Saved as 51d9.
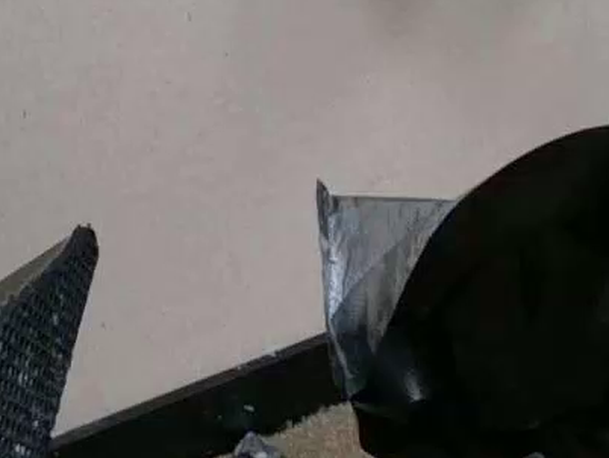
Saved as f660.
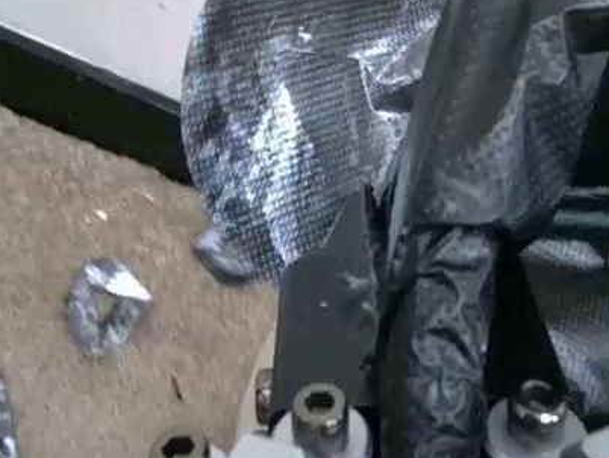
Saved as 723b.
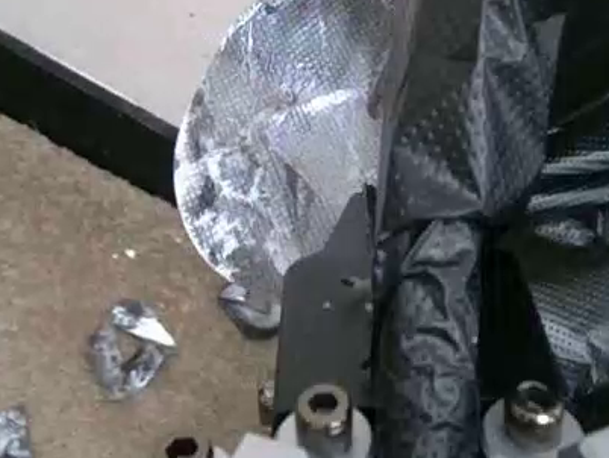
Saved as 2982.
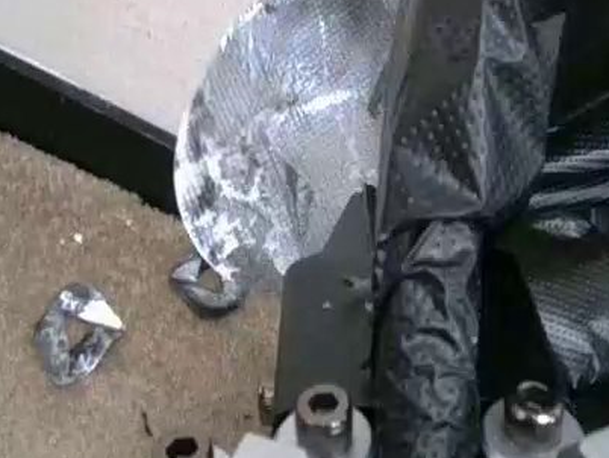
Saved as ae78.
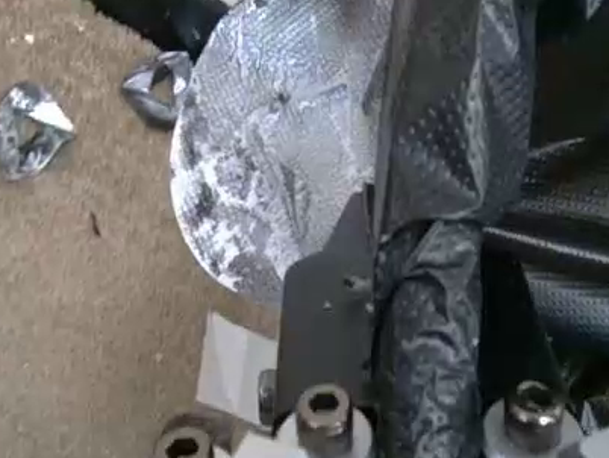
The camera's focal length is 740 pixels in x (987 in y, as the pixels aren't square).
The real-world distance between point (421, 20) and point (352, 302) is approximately 0.04 m.
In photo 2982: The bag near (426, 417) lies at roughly 0.10 m from the camera.
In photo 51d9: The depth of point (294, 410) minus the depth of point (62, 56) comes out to 0.15 m.
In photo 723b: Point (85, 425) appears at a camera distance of 0.48 m.
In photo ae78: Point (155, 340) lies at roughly 0.50 m from the camera.
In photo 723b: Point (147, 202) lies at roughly 0.58 m from the camera.
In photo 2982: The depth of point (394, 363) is 0.11 m.
